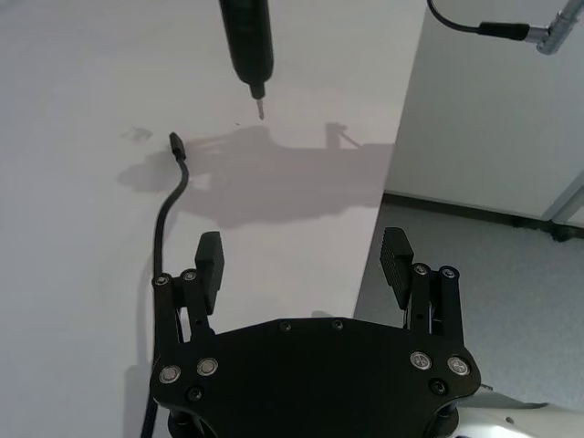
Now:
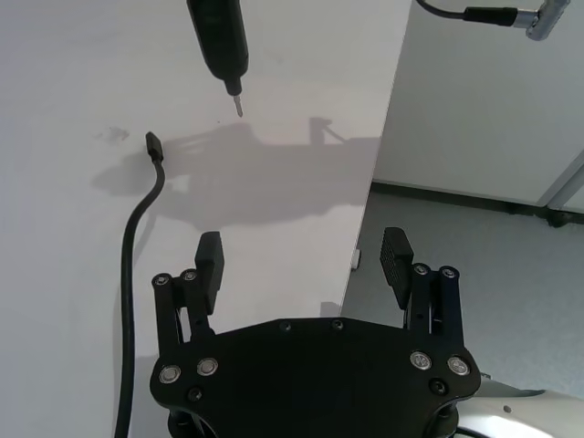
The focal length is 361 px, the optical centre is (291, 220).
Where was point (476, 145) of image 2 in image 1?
[483, 157]
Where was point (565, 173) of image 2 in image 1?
[570, 188]
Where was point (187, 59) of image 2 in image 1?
[208, 65]
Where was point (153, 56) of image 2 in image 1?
[176, 60]
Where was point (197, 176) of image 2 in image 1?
[217, 176]
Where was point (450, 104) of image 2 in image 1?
[458, 116]
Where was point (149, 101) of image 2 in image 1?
[171, 104]
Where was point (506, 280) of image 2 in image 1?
[510, 293]
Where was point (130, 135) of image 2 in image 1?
[153, 135]
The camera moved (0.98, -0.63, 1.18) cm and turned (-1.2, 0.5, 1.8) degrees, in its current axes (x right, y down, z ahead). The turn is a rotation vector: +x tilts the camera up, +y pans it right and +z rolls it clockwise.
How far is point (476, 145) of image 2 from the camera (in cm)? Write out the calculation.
Match in image 1: (483, 157)
Lens distortion: small
Without the rotation = (483, 157) rotated by (1.2, -0.5, -1.8) degrees = (478, 144)
Parallax in x = 478 - 476 = 2 px, too small to triangulate
Depth by eye ≈ 102.4 cm
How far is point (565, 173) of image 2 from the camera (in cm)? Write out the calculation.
Match in image 1: (570, 188)
Lens distortion: small
Without the rotation = (570, 188) rotated by (1.2, -0.5, -1.8) degrees = (564, 172)
Parallax in x = 564 - 565 = -1 px, too small to triangulate
Depth by eye ≈ 103.1 cm
